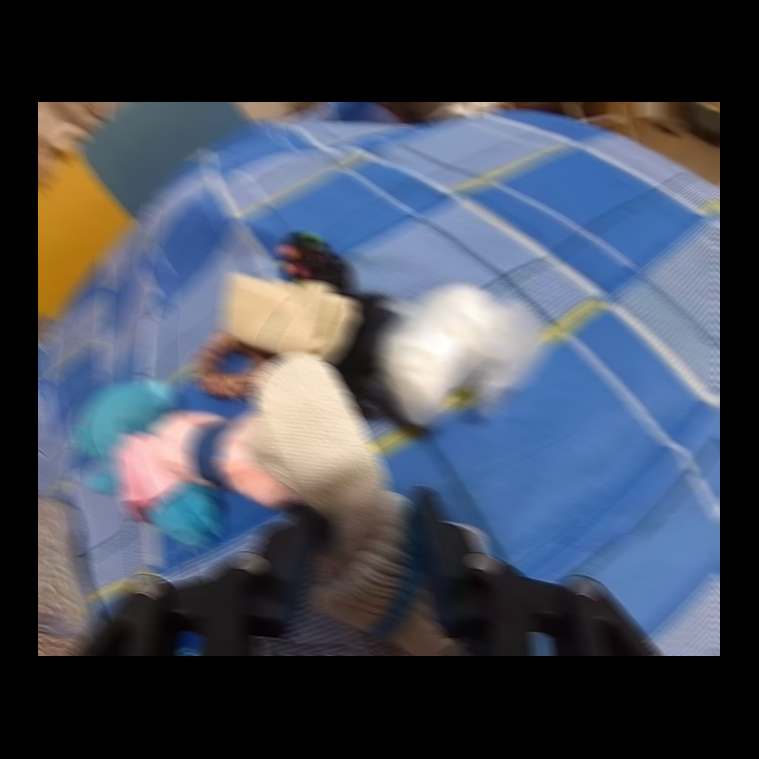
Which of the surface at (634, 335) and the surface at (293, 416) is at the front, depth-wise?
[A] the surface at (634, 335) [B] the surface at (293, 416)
B
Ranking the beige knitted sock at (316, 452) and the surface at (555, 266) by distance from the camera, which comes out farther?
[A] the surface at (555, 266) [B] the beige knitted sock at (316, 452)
A
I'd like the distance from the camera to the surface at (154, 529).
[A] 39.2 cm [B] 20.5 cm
B
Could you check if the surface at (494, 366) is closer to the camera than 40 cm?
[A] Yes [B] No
A
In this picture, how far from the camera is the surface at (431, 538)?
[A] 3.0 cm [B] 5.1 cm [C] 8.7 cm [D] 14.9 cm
C
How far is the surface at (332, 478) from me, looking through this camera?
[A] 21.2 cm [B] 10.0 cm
B
